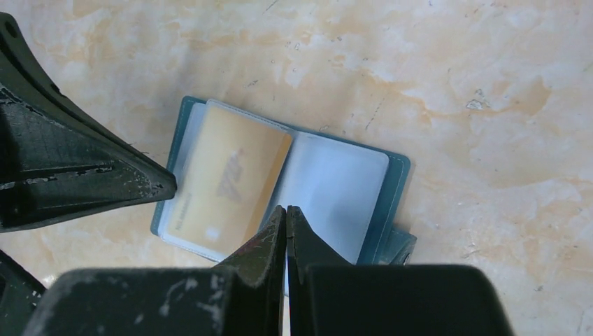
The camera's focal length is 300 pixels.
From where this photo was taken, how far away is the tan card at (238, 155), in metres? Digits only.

0.180

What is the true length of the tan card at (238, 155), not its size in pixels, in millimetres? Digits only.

82

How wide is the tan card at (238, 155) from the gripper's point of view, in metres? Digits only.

0.055

